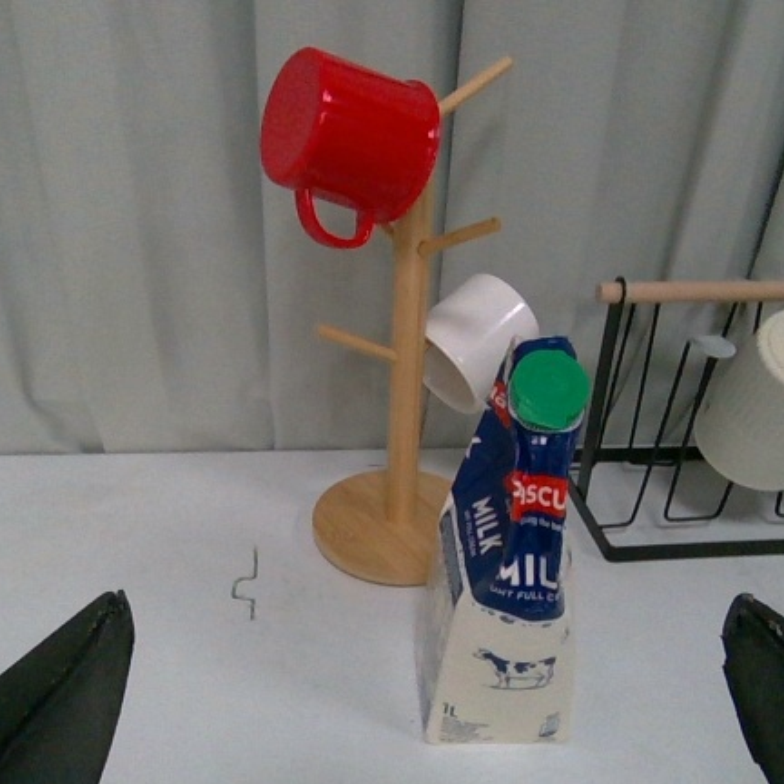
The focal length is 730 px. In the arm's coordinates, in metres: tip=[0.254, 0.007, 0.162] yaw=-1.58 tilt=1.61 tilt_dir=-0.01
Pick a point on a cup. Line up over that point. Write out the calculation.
Cup: at (351, 135)
Where the gripper would land: below the picture
Gap right in the picture ≈ -0.009 m
Gap up in the picture ≈ 0.286 m
Picture right, in the arm's axes = (cos(yaw), sin(yaw)) = (cos(-1.58), sin(-1.58)) = (-0.009, -1.000)
Picture up, in the arm's axes = (-sin(yaw), cos(yaw)) = (1.000, -0.009)
Move = gap right * picture right + gap up * picture up = -0.009 * (-0.009, -1.000) + 0.286 * (1.000, -0.009) = (0.286, 0.006) m
Target = tip + move = (0.254, 0.007) + (0.286, 0.006) = (0.540, 0.013) m
Length of the move = sqrt(0.286^2 + 0.006^2) = 0.286 m
Already lined up (within 0.02 m)? 0.286 >= 0.02, so no
